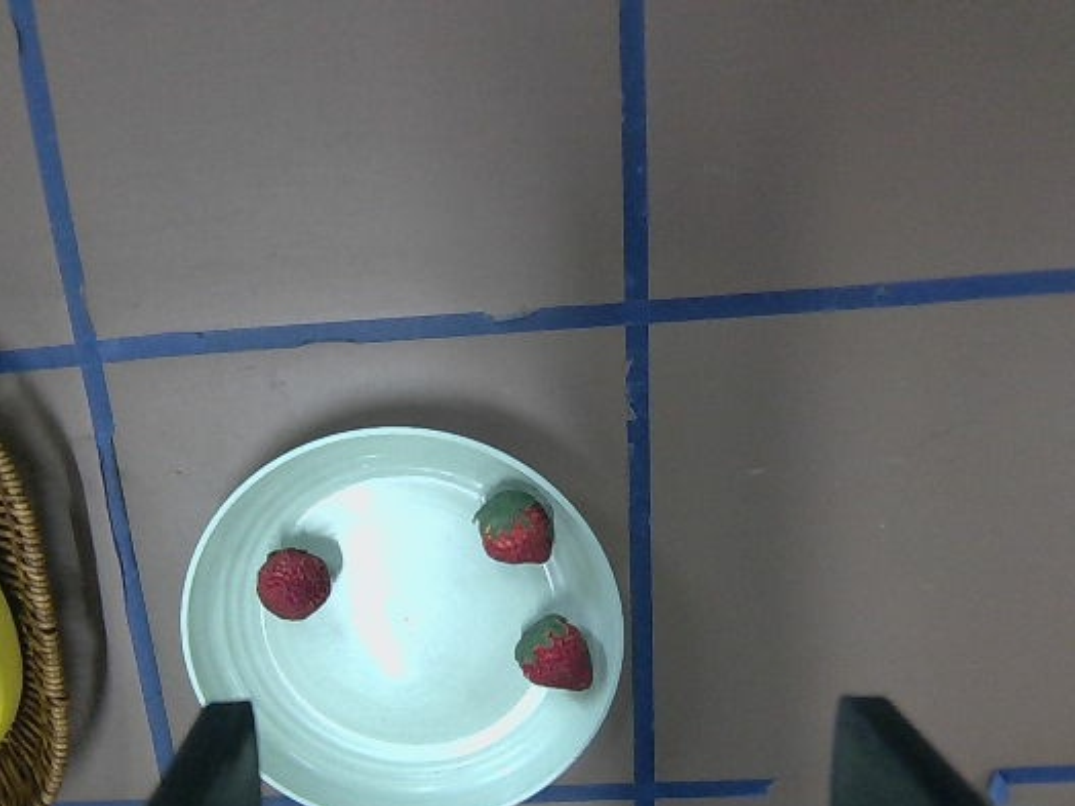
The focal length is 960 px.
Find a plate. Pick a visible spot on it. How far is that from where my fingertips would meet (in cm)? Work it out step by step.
Where the fingertips would meet: pixel (542, 722), depth ≈ 15.9 cm
Plate: pixel (401, 716), depth ≈ 45.7 cm
Forward = object depth - fingertip depth = 45.7 - 15.9 = 29.8 cm
Right of the fingertips ≈ -4.6 cm
Down from the fingertips ≈ 7.0 cm
Total distance = √(forward² + right² + down²) = √(29.8² + (-4.6)² + 7.0²) = 31.0 cm
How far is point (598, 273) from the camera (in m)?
0.397
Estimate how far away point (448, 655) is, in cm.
44.7
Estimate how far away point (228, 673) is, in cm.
44.5
